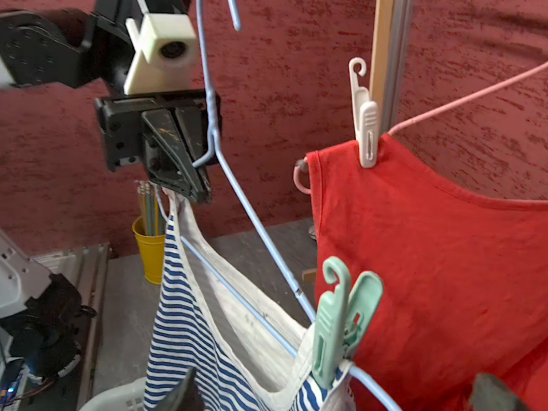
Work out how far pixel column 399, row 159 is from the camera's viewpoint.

27.9 centimetres

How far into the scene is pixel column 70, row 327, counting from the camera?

62.9 centimetres

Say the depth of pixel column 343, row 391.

15.1 centimetres

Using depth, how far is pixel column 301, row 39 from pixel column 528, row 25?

45.7 centimetres

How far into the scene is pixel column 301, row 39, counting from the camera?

79.0 centimetres

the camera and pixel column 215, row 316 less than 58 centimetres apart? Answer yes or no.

yes

